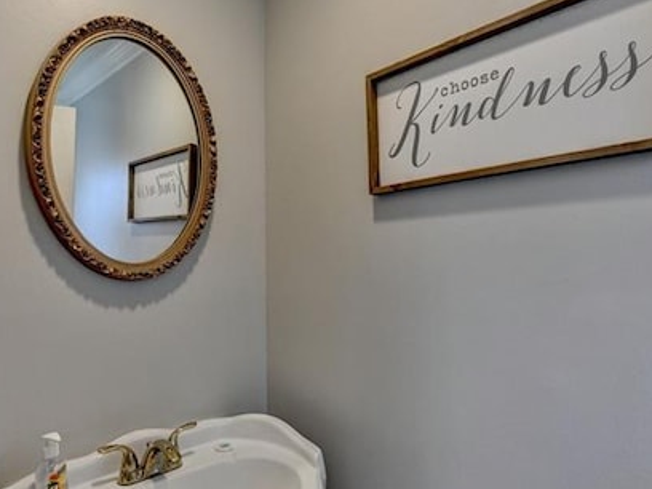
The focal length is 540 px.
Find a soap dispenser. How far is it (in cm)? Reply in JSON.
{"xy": [51, 478], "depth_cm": 92.0}
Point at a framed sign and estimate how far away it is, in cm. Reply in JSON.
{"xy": [542, 87], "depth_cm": 88.9}
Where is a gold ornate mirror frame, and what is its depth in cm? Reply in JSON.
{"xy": [47, 163], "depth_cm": 99.1}
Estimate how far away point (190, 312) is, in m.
1.209
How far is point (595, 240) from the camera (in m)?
0.841
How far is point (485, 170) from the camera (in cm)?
94.4
